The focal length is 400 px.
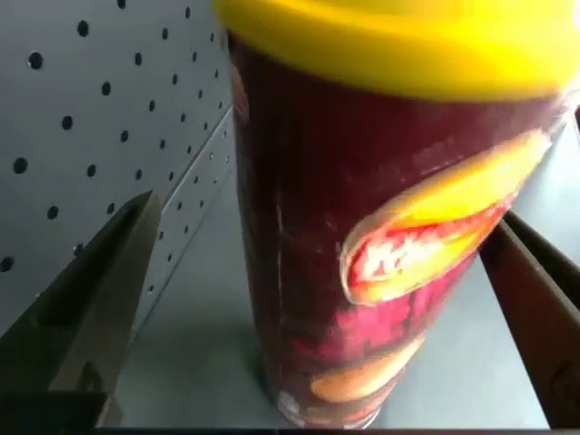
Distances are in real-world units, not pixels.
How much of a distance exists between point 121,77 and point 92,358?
0.479ft

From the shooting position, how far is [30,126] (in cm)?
14.2

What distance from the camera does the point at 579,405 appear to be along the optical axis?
0.078 metres

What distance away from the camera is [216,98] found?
295 mm

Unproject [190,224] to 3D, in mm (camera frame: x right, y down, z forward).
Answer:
(-71, 5, 283)

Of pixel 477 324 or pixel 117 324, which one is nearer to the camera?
pixel 117 324

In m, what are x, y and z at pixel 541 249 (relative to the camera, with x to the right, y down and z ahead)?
(0.062, 0.008, 0.099)

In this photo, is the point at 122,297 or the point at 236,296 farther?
the point at 236,296

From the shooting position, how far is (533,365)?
3.65 inches

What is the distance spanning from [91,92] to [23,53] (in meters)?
0.034

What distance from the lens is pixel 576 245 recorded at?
279 millimetres

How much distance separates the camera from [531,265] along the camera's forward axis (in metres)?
0.093

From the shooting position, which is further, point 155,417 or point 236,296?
point 236,296

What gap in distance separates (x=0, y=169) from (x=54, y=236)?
0.037 meters

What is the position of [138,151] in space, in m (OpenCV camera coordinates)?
(-0.079, -0.034, 0.208)

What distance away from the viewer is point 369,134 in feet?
0.197

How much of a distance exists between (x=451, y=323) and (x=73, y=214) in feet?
0.706

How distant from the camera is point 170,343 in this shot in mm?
236

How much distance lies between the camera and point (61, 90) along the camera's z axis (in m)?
0.152

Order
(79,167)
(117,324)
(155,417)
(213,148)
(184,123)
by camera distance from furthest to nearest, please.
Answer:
(213,148) > (184,123) > (155,417) > (79,167) > (117,324)

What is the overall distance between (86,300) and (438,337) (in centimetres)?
21.0

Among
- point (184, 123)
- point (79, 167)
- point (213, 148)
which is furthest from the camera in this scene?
point (213, 148)
